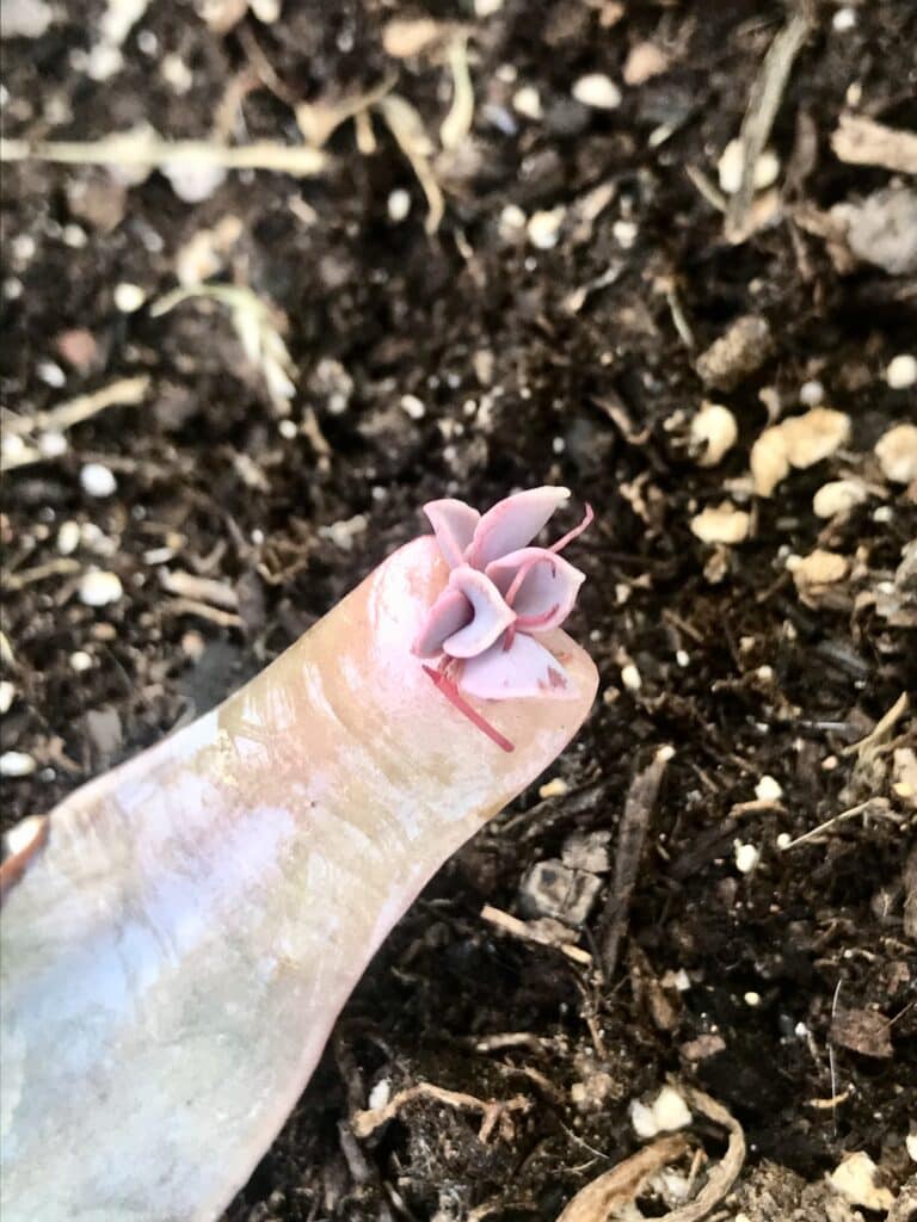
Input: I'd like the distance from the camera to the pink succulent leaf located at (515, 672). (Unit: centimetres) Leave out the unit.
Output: 10.3
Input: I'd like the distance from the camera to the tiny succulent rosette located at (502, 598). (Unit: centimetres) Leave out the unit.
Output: 10.3
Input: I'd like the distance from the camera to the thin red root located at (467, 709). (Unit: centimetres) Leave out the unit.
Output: 10.8
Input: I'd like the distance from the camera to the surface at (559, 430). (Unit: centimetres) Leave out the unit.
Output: 13.4
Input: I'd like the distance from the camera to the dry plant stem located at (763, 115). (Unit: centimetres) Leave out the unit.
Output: 12.9
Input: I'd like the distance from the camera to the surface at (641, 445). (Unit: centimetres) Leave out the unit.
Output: 13.3
